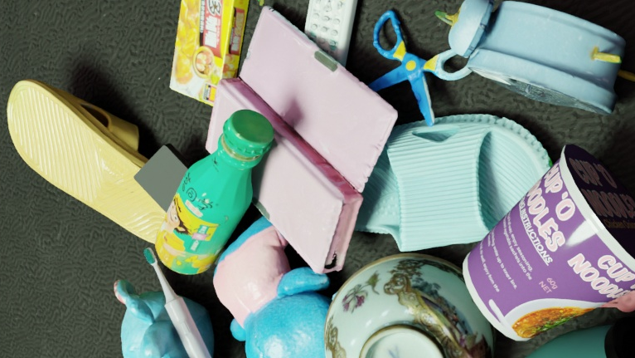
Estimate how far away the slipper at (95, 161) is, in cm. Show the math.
Edge pixels: (6, 114), (165, 212)
Real span across the line of sight ≈ 21.9 cm
Span in pixels = √((165 − 6)² + (212 − 114)²) = 187 px
Focal length ≈ 760 px
Distance = focal length × real span ÷ span in pixels = 760 × 21.9 ÷ 187 = 89.0 cm
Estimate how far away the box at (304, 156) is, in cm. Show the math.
Edge pixels: (262, 8), (338, 270)
Real span across the line of sight ≈ 26.2 cm
Span in pixels = √((338 − 262)² + (270 − 8)²) = 273 px
Distance = focal length × real span ÷ span in pixels = 760 × 26.2 ÷ 273 = 72.9 cm
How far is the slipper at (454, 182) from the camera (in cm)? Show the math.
Edge pixels: (363, 193), (550, 166)
Real span across the line of sight ≈ 17.0 cm
Span in pixels = √((550 − 363)² + (193 − 166)²) = 189 px
Distance = focal length × real span ÷ span in pixels = 760 × 17.0 ÷ 189 = 68.4 cm
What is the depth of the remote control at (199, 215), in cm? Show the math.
Edge pixels: (169, 145), (169, 268)
Real span across the line of sight ≈ 13.4 cm
Span in pixels = 268 − 145 = 123 px
Distance = focal length × real span ÷ span in pixels = 760 × 13.4 ÷ 123 = 82.8 cm
